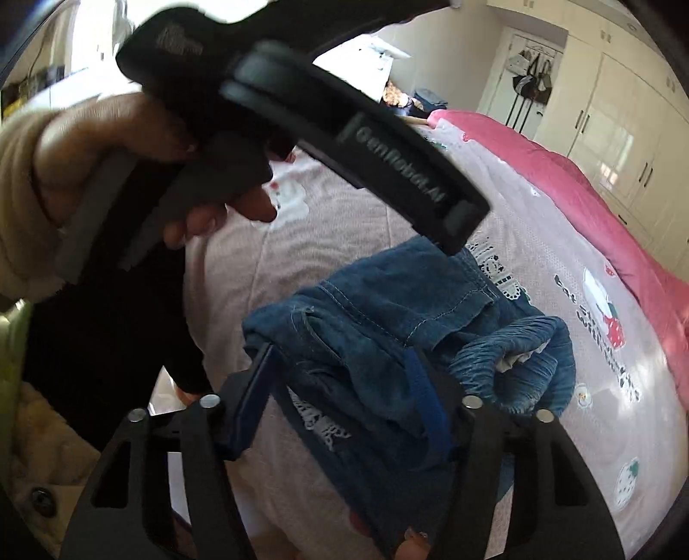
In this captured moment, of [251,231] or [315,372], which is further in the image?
[251,231]

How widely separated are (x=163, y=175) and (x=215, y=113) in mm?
35

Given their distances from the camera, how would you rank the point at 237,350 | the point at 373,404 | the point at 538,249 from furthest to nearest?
the point at 538,249 → the point at 237,350 → the point at 373,404

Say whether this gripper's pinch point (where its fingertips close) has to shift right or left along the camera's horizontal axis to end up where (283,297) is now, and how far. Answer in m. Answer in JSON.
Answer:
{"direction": "left", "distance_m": 0.046}

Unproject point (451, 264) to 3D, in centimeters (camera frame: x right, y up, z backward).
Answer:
(7.4, 1.3, -16.7)

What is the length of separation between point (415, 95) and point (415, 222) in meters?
2.637

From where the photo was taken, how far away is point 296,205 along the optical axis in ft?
0.895

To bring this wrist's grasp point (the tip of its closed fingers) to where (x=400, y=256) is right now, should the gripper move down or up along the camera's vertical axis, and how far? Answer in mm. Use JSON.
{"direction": "up", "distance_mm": 55}

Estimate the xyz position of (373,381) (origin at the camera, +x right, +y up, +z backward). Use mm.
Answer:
(15, -48, -122)

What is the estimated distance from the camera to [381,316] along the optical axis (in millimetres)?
143

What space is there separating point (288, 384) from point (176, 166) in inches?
4.68

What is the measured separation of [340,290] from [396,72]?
8.024ft

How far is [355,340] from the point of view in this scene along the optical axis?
5.12 inches

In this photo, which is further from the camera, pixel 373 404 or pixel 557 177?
pixel 557 177

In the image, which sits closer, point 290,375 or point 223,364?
point 290,375

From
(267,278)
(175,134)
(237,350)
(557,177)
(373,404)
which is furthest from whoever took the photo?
(557,177)

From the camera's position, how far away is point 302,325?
135mm

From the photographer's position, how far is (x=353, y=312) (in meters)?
0.145

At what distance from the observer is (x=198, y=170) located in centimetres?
8.5

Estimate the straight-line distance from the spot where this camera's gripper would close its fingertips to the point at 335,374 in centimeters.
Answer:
1.2

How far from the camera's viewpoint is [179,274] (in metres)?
0.233

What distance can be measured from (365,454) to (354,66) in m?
1.794

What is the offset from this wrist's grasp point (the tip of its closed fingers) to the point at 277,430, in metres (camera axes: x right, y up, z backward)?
(-0.044, -0.059, -0.021)

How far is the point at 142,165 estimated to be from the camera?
71 millimetres

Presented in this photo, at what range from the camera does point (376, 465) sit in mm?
115

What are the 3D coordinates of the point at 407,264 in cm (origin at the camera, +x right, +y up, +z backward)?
(4.2, 1.3, -16.6)
